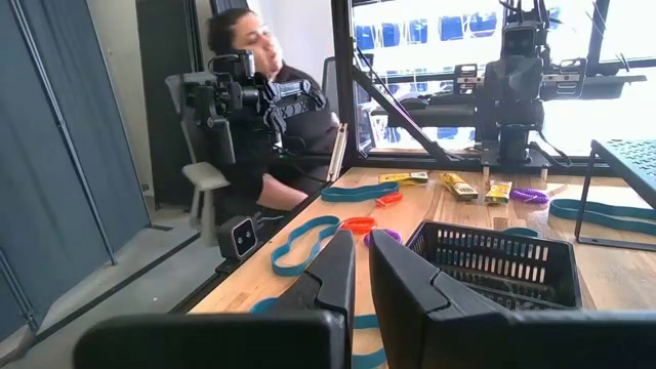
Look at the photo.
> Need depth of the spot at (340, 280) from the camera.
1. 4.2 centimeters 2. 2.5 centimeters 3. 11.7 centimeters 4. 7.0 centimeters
4
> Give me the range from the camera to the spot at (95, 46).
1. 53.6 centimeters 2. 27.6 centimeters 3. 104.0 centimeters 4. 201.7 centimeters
4
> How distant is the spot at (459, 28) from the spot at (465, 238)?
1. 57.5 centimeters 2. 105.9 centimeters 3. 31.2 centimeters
1
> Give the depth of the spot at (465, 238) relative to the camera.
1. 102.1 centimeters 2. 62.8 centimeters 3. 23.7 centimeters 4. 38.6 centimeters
4
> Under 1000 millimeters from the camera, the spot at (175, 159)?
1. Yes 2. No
2
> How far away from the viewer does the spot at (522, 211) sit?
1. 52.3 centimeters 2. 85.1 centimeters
1
